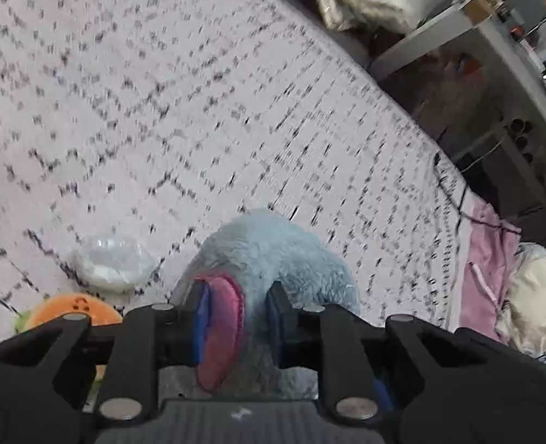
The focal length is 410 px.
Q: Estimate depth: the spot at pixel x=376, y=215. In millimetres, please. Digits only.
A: 415
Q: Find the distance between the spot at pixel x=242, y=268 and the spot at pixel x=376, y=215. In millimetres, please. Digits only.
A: 297
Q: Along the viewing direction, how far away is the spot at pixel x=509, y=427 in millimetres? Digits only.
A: 52
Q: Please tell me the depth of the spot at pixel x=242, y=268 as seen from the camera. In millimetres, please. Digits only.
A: 144
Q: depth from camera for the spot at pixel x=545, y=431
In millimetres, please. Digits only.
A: 48
